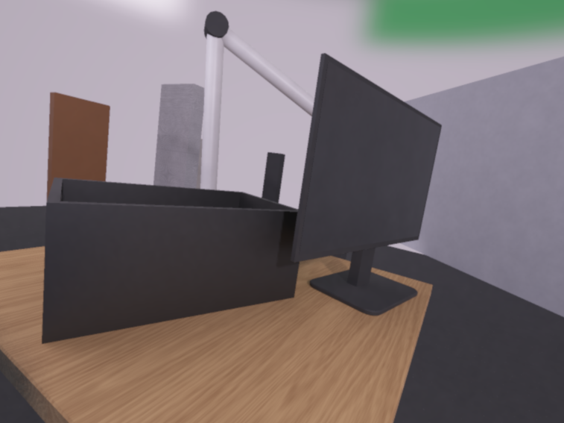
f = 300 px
Q1. Is the spot at pixel column 64, row 259 more remote from the camera than the monitor at column 362, row 184? Yes or no?
A1. no

Q2. Estimate the true distance between the monitor at column 362, row 184 and the spot at pixel column 64, row 259. Use cm.
A2. 47.6 centimeters

Q3. Farther one, the spot at pixel column 276, row 80 or the spot at pixel column 179, row 405?
A3. the spot at pixel column 276, row 80

Q4. Depth reading at the spot at pixel column 212, row 241 in cm?
A4. 46.0 centimeters

Q5. Which one's nearer, the spot at pixel column 94, row 294 or the spot at pixel column 316, row 127?
A5. the spot at pixel column 94, row 294

